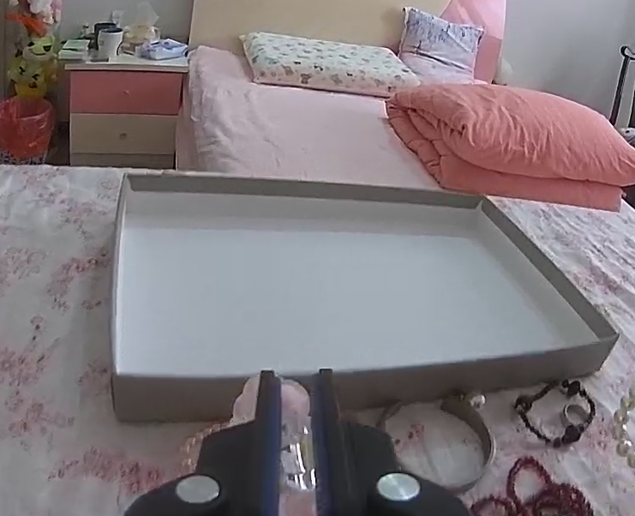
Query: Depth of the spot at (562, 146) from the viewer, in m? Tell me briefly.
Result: Around 1.32 meters.
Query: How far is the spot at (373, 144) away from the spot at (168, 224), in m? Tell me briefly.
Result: roughly 1.20 meters
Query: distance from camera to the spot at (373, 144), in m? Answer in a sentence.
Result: Its depth is about 1.52 meters.
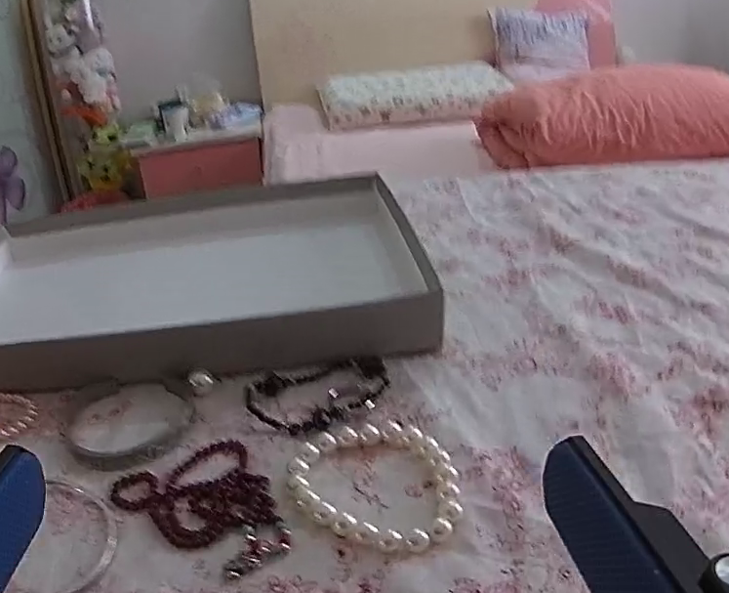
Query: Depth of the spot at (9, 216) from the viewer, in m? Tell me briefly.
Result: Around 1.76 meters.
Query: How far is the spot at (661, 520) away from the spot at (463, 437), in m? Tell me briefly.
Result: roughly 0.18 meters
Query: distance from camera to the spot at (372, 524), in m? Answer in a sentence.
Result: Its depth is about 0.22 meters.
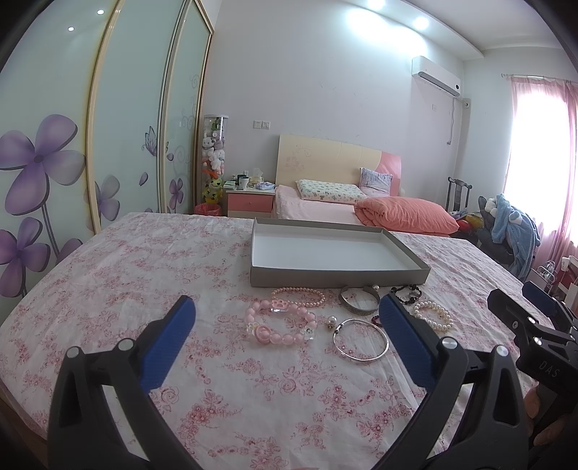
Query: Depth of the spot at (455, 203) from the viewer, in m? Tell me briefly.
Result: Around 2.20 meters.
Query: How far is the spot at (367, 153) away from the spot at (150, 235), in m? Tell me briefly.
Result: roughly 2.42 meters
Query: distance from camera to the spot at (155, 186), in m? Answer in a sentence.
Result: Its depth is about 1.35 meters.
